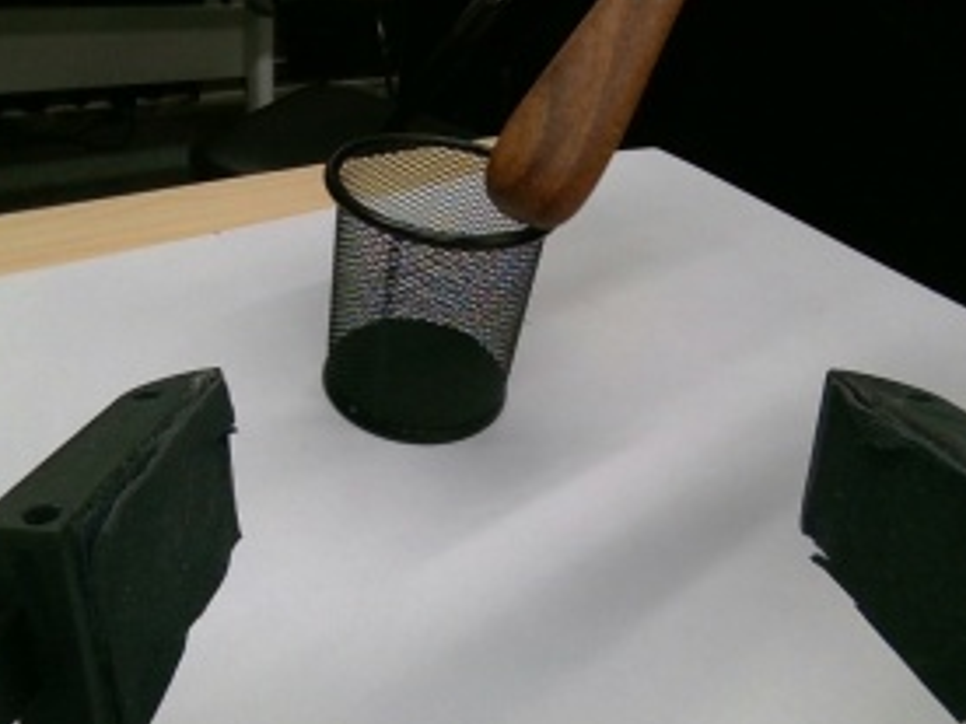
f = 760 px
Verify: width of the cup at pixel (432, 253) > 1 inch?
yes
